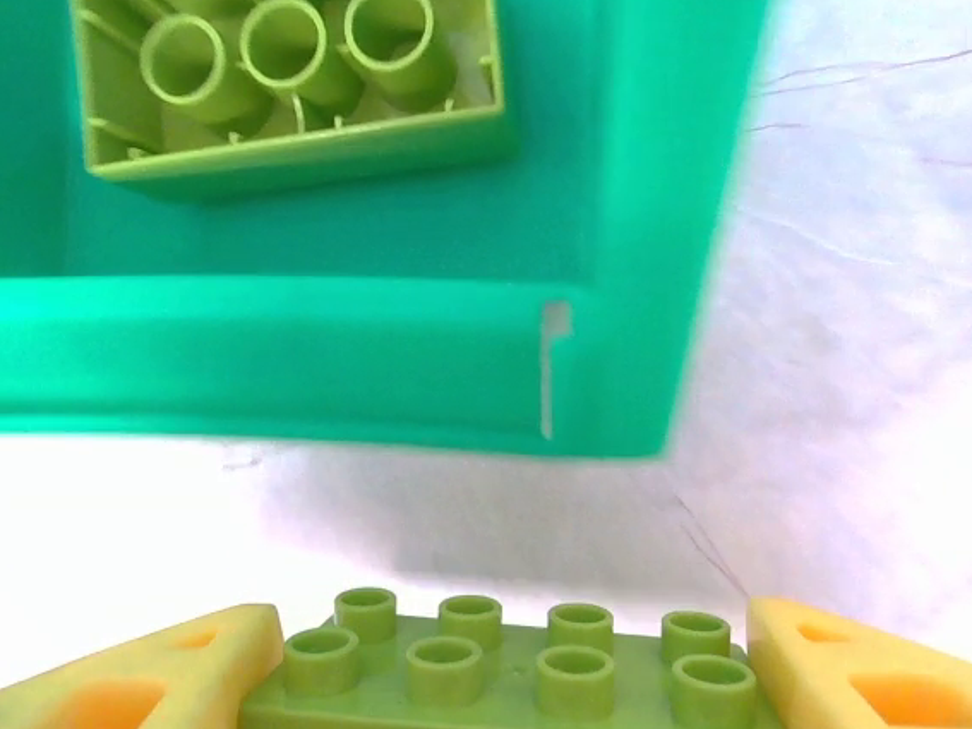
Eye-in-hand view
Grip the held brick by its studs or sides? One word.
Sides
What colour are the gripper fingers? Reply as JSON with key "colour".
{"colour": "yellow"}
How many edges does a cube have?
12 edges
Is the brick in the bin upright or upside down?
upside down
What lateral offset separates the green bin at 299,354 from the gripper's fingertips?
Close to 2.5cm to the left.
